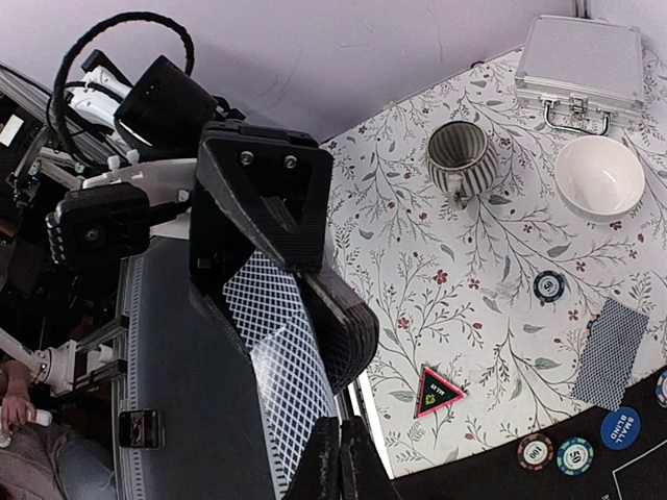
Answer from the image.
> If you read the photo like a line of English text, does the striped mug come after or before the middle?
After.
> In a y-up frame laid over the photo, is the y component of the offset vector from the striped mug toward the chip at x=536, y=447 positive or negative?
Negative.
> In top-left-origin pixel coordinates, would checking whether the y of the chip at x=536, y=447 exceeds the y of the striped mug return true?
Yes.
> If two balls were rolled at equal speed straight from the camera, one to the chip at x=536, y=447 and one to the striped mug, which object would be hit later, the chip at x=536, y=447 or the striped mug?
The striped mug.
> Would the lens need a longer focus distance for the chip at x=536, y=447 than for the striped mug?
No.
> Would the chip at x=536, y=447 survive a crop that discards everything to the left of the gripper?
Yes.
